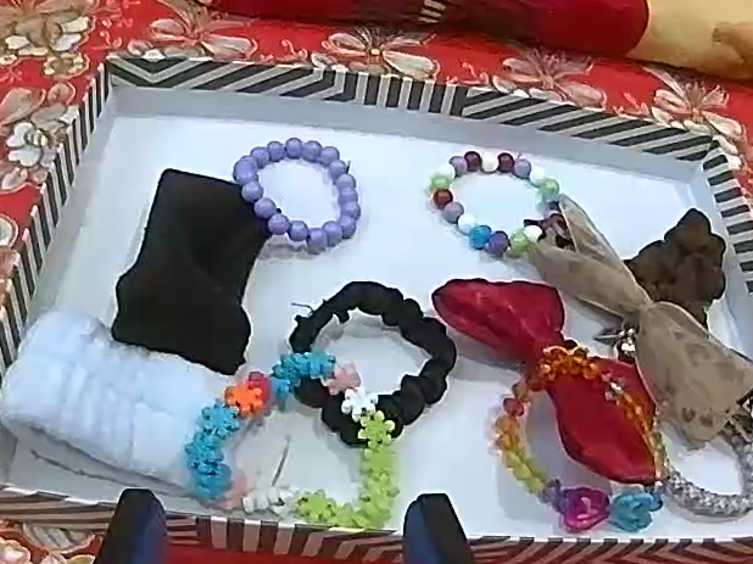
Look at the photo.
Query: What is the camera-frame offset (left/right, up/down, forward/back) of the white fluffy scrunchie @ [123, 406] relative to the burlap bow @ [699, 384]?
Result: 22.1 centimeters to the left; 0.4 centimeters down; 3.0 centimeters back.
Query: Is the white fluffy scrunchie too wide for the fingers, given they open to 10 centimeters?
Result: No.
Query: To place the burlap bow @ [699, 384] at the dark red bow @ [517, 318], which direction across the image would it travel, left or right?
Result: Left.
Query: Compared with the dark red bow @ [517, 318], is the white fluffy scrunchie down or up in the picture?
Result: Down.
